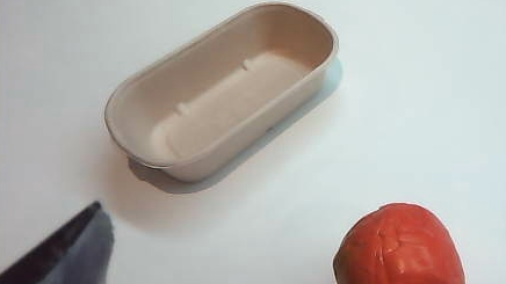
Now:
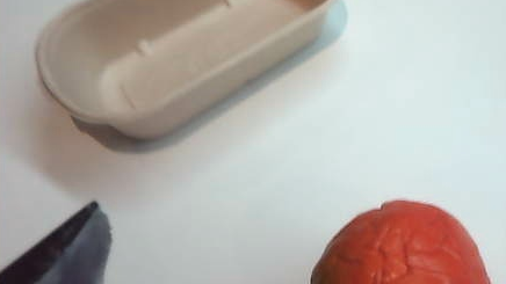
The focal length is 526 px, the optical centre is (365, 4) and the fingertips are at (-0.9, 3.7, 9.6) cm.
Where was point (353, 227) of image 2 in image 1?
[360, 224]
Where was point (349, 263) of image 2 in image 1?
[359, 246]
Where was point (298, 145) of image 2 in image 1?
[313, 176]
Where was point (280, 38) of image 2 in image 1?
[292, 93]
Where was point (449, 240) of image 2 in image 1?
[426, 224]
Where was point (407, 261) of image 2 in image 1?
[399, 238]
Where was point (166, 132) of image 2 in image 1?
[208, 175]
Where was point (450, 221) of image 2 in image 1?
[427, 214]
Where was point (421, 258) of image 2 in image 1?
[408, 236]
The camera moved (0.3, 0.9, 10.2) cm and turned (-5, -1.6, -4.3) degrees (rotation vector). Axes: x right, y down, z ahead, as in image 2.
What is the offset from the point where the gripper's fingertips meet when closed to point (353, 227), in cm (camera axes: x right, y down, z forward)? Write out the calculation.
Same point in image 1: (360, 224)
Lens distortion: small
Without the rotation = (360, 224) rotated by (5, 1.6, 4.3) degrees = (360, 171)
Parallax in y = 171 - 227 = -56 px
Pixels from centre = 171 - 4 = 167 px
Depth = (focal length × move down - pixels from centre × move ahead) / parallax = (526 × 0.9 - 167 × 10.2) / (-56) = (473.4 - 1703.4) / (-56) = -1230 / (-56) = 22.0 cm
Right of the camera = (x - centre x) × depth / focal length = (353 - 365) × 22.0 / 526 = -0.5 cm
Down from the camera = (y - centre y) × depth / focal length = (227 - 4) × 22.0 / 526 = 9.3 cm
From the fingertips = (right, down, depth) - fingertips = (-0.5, 9.3, 22.0) - (-0.9, 3.7, 9.6) = (0.4, 5.6, 12.4) cm
Between the fingers? no
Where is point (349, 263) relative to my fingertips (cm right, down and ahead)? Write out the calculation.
Same point in image 1: (359, 246)
Lens distortion: small
Without the rotation = (359, 246) rotated by (5, 1.6, 4.3) degrees = (358, 192)
Parallax in y = 192 - 263 = -71 px
Pixels from centre = 192 - 4 = 188 px
Depth = (focal length × move down - pixels from centre × move ahead) / parallax = (526 × 0.9 - 188 × 10.2) / (-71) = (473.4 - 1917.6) / (-71) = -1444.2 / (-71) = 20.3 cm
Right of the camera = (x - centre x) × depth / focal length = (349 - 365) × 20.3 / 526 = -0.6 cm
Down from the camera = (y - centre y) × depth / focal length = (263 - 4) × 20.3 / 526 = 10.0 cm
From the fingertips = (right, down, depth) - fingertips = (-0.6, 10.0, 20.3) - (-0.9, 3.7, 9.6) = (0.3, 6.3, 10.7) cm
Between the fingers? no
